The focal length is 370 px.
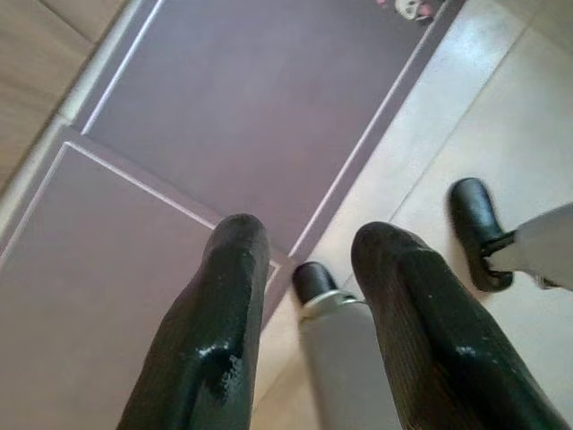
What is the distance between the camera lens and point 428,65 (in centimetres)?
59.3

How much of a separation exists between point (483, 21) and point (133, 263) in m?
0.708

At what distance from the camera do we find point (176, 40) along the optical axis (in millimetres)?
582

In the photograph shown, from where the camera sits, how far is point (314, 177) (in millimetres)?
609

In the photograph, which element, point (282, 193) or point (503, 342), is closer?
point (503, 342)

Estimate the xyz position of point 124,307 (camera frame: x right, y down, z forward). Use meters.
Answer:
(-0.287, 0.163, 0.630)

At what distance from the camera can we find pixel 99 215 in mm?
608

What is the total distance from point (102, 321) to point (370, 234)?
26.20 inches

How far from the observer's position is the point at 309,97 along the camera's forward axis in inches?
23.32

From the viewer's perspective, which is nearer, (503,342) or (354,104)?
(503,342)

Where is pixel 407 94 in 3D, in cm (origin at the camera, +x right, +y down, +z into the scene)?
(19.5, -19.7, 59.6)

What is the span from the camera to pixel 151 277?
2.025ft

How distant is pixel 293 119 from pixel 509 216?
405mm

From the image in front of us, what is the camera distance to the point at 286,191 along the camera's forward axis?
24.03 inches

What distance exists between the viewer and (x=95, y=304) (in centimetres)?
62.7

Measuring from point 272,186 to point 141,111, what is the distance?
9.78 inches

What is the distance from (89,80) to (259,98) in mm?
274

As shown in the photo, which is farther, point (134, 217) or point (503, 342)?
point (134, 217)

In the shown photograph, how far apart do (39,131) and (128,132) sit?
0.143 meters

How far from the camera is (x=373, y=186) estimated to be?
0.617 m

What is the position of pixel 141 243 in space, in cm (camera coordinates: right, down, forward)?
(-25.1, 4.9, 61.2)
